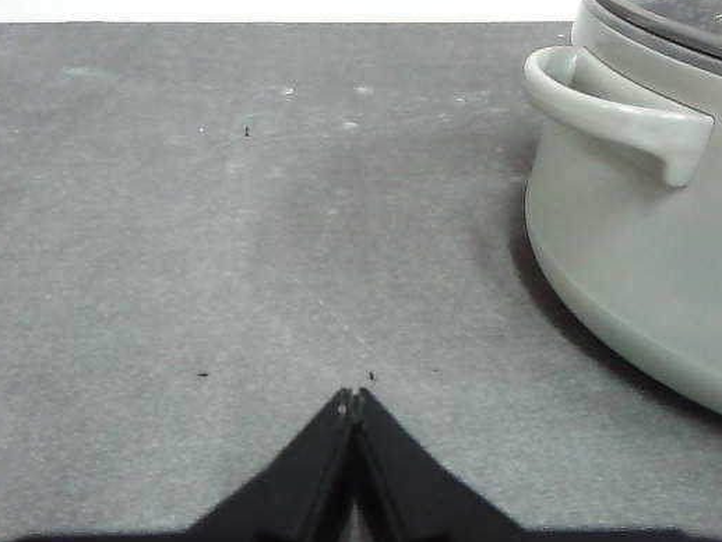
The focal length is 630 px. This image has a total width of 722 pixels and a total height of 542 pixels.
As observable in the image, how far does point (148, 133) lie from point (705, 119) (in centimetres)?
37.1

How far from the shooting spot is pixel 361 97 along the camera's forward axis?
52.3 cm

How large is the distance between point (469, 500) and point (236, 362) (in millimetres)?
203

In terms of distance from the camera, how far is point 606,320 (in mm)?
259

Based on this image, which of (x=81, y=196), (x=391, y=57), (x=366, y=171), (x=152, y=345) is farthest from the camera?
(x=391, y=57)

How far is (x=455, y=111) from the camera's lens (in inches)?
19.76

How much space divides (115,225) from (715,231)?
29.6 cm

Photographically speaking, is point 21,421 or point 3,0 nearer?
point 21,421

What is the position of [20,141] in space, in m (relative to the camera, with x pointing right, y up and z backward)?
(-0.236, 0.090, -0.441)

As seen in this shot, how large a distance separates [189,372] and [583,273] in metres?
0.171

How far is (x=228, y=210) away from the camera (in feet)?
1.239

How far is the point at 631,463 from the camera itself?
0.786 ft

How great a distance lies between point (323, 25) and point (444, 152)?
0.313 m

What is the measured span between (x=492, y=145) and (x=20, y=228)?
0.308 metres

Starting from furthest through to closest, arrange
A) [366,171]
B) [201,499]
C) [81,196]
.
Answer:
[366,171], [81,196], [201,499]

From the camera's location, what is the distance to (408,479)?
3.58 inches

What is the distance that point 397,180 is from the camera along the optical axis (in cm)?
41.1

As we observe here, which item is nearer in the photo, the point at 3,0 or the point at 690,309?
the point at 690,309

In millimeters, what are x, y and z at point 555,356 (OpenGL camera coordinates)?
(87, -38, -284)

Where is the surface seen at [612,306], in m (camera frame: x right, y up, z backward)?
(0.100, -0.014, -0.253)

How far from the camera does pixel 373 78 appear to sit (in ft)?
1.823

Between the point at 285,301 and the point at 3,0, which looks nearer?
the point at 285,301

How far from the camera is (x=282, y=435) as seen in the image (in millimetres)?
246
